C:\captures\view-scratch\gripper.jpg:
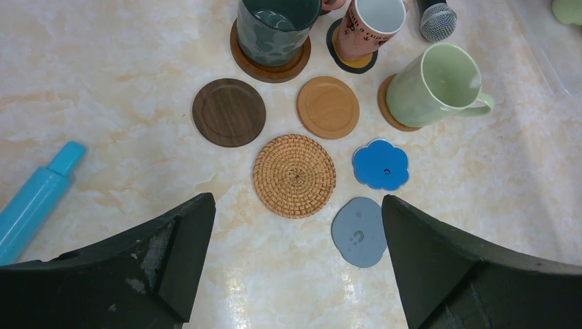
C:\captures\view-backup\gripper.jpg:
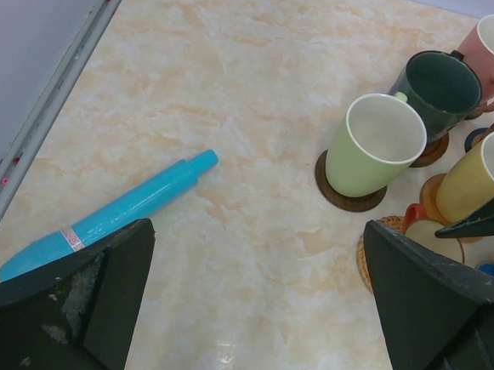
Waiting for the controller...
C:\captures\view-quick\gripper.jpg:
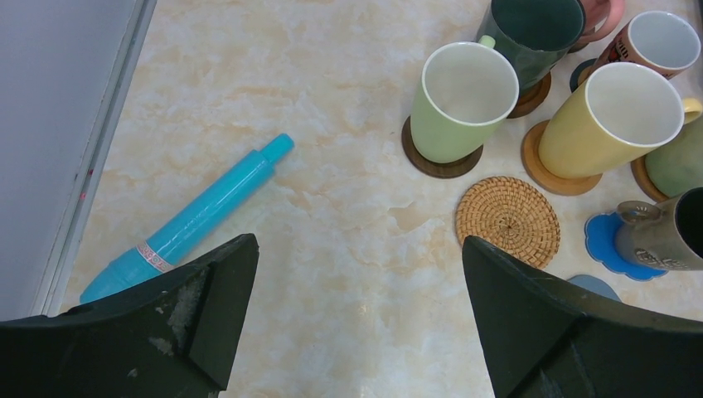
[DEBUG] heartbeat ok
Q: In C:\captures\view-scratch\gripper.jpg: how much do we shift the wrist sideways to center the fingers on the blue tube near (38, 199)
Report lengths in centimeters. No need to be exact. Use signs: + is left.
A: 25
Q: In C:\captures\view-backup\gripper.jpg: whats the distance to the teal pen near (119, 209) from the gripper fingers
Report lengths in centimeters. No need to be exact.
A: 25
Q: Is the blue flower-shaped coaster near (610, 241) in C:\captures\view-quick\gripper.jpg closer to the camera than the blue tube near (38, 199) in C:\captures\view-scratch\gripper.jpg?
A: No.
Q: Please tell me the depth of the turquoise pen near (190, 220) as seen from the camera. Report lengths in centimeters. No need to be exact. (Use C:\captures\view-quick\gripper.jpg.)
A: 33
